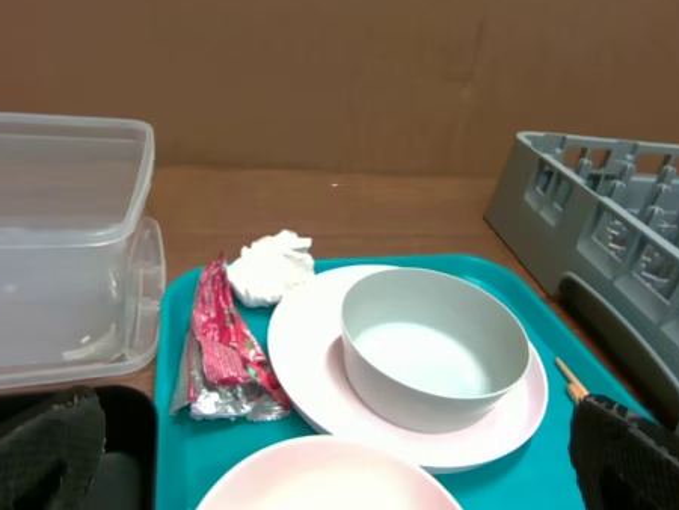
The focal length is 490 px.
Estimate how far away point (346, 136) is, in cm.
61.7
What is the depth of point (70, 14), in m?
0.488
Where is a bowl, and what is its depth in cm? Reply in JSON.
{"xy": [433, 337], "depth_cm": 36.3}
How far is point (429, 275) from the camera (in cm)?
35.4
